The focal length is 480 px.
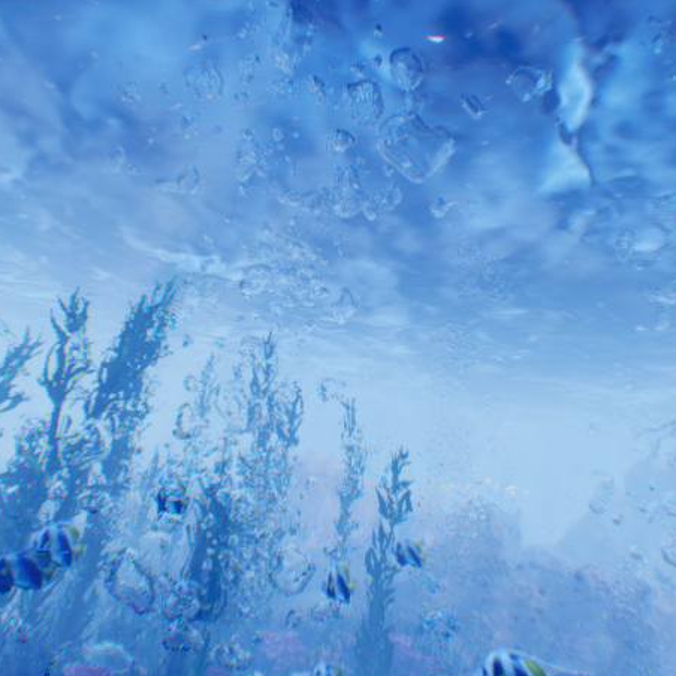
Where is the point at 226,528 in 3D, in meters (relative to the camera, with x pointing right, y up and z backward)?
(-1.93, -3.30, -8.69)

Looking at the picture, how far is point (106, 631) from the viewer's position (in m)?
11.7

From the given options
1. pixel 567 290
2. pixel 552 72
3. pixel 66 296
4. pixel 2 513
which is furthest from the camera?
pixel 66 296

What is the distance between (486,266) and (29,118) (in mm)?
14314

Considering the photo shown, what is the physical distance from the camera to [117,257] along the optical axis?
2192 centimetres

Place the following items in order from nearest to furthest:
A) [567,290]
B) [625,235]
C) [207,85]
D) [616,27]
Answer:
1. [616,27]
2. [207,85]
3. [625,235]
4. [567,290]

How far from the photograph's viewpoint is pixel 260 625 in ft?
44.5

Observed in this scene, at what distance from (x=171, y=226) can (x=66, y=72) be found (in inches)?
293

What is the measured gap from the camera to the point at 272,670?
42.6 ft

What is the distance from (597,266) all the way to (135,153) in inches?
572

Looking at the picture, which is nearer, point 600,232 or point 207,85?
point 207,85

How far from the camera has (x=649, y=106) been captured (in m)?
8.59

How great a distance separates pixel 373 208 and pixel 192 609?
10.7 meters

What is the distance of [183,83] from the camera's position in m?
9.99

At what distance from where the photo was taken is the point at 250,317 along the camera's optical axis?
29.0m

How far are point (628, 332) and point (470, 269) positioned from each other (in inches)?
370

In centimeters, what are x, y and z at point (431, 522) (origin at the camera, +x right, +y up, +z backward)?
(487, -938, -2516)

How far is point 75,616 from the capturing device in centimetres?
978

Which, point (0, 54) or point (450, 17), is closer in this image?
point (450, 17)

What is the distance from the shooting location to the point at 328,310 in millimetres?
24912

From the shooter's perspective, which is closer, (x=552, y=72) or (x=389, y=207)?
(x=552, y=72)

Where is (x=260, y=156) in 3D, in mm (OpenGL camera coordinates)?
(-1976, 4760, -12199)

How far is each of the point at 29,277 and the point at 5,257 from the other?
10.4 ft
